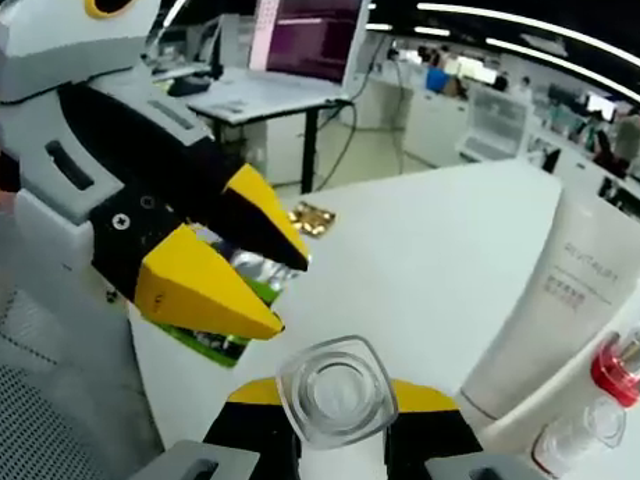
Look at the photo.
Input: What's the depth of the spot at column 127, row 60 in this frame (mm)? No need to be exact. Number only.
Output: 92
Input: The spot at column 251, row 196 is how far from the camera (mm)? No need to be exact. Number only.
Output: 112
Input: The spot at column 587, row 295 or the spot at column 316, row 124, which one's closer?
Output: spot at column 587, row 295
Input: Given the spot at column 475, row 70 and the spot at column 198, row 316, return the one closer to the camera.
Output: spot at column 198, row 316
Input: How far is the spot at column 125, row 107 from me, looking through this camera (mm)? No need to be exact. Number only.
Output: 93
